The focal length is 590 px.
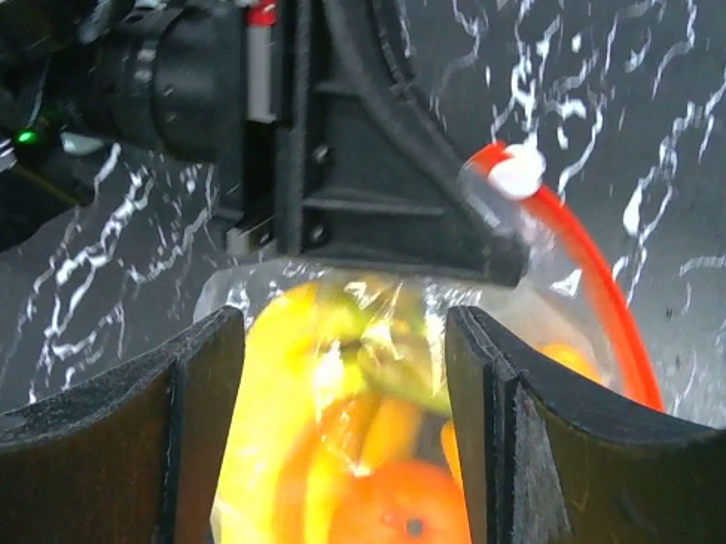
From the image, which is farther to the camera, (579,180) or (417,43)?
(417,43)

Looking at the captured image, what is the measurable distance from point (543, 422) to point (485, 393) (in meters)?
0.026

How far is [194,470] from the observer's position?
104mm

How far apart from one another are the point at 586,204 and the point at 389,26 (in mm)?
193

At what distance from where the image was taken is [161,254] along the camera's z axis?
0.448 meters

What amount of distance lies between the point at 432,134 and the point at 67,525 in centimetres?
16.6

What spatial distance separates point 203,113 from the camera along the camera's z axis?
20.0cm

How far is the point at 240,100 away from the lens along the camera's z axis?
0.183 metres

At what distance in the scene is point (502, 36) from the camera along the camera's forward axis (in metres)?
0.390

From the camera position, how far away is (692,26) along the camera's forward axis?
13.54 inches

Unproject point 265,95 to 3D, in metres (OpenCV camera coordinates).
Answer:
(-0.030, -0.055, 0.181)

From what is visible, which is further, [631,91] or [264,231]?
[631,91]

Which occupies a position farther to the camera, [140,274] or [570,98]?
[140,274]

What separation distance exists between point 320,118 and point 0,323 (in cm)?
42.6

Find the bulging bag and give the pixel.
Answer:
[345, 454]

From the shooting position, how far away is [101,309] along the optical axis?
45.6 cm

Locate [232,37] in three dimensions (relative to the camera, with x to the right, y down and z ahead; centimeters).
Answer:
(-3.9, -7.1, 17.4)

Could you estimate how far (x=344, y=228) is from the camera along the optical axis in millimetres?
212
